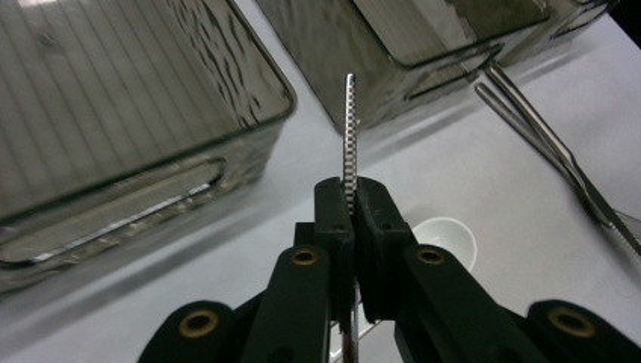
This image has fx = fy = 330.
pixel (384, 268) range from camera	74 mm
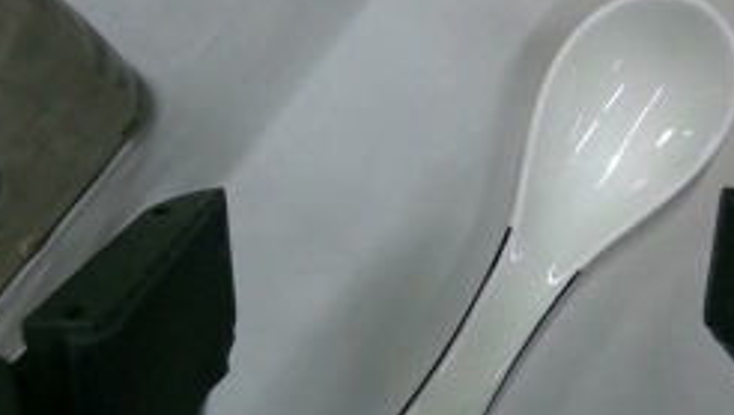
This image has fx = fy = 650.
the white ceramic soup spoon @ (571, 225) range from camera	152 mm
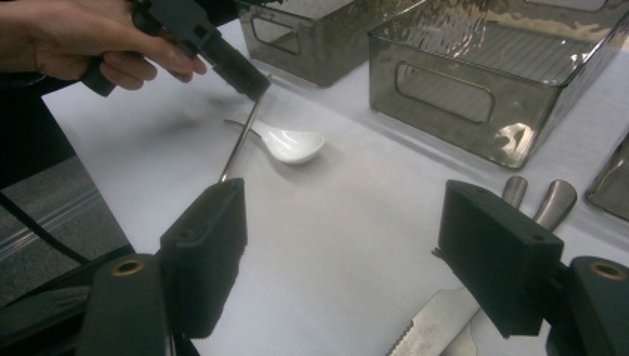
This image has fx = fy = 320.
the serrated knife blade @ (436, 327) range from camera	166 mm
